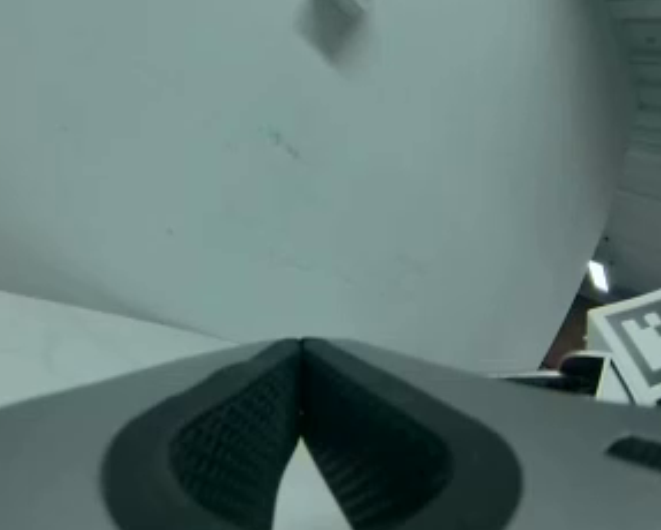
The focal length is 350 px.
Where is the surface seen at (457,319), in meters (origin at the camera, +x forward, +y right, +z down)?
(0.966, 0.347, 0.156)

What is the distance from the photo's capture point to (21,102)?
0.266 m

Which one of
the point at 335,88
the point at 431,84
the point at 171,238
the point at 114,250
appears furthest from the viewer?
the point at 431,84

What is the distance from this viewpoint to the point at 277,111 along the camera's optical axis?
44.2 centimetres

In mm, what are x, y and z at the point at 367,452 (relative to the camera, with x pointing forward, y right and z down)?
(90, 10, 49)

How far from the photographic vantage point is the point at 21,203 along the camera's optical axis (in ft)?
1.027

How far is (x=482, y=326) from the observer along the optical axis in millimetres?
1092

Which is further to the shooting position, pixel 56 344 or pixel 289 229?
pixel 289 229

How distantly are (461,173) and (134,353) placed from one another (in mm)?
696

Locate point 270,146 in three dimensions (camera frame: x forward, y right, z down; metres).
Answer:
(0.460, -0.084, -0.165)

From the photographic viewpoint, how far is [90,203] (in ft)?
1.180

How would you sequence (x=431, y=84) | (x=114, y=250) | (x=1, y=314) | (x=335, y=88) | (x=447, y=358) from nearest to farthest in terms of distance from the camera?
(x=1, y=314)
(x=114, y=250)
(x=335, y=88)
(x=431, y=84)
(x=447, y=358)

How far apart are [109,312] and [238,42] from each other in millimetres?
404

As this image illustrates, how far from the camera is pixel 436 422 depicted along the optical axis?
74 millimetres

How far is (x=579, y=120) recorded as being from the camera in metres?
1.045

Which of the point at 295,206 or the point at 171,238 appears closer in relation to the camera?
the point at 171,238

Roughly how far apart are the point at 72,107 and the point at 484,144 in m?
0.798

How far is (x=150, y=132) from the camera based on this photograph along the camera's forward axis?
1.192 feet

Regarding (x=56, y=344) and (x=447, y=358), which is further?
(x=447, y=358)

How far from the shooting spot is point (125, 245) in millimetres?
406

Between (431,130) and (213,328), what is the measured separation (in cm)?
52.9

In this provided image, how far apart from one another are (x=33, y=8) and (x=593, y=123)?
66.12 inches

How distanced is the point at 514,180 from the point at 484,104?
279mm
